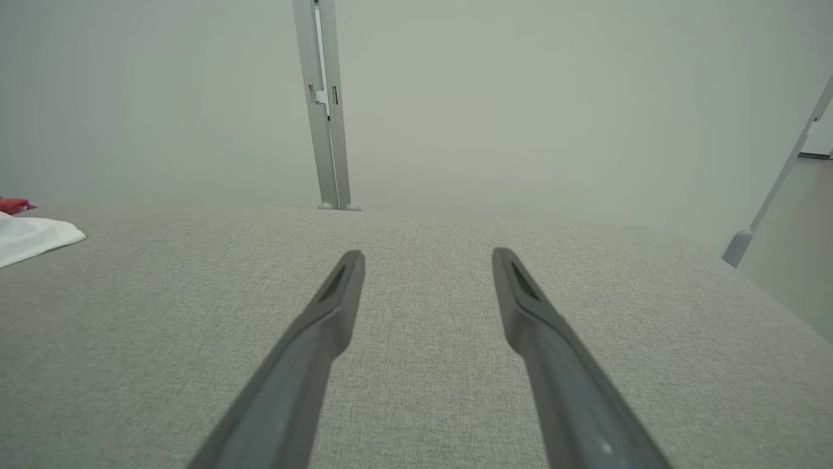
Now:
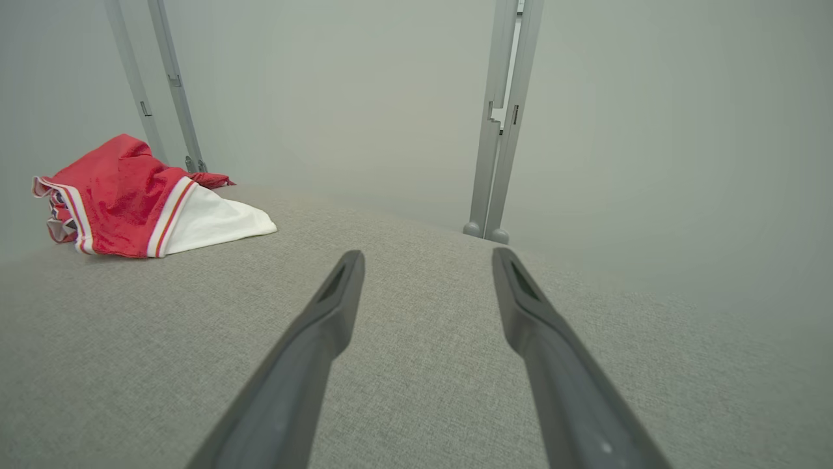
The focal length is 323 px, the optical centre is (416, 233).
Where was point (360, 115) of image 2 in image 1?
[182, 113]
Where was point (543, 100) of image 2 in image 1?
[355, 80]
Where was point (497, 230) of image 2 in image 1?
[349, 205]
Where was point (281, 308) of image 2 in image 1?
[91, 300]
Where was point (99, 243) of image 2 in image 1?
out of view
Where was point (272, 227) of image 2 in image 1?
[79, 235]
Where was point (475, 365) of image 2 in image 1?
[282, 296]
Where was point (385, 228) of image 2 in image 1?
[212, 214]
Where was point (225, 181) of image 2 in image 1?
[24, 205]
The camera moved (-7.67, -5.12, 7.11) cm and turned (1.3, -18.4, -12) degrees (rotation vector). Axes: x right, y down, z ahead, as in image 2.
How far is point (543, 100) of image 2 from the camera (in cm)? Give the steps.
Same point in image 1: (355, 80)
Lens distortion: small
Without the rotation = (355, 80) rotated by (-1.3, 18.4, 12) degrees = (491, 89)
Parallax in x = 491 - 543 = -52 px
Pixels from centre = 491 - 416 = 75 px
Depth = (focal length × move right - pixels from centre × move ahead) / parallax = (323 × (-7.67) - 75 × 7.11) / (-52) = (-2477.41 - 533.25) / (-52) = -3010.66 / (-52) = 57.9 cm
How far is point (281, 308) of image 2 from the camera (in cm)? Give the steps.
Same point in image 1: (91, 300)
Lens distortion: too large to triangulate
Depth ≈ 28.5 cm
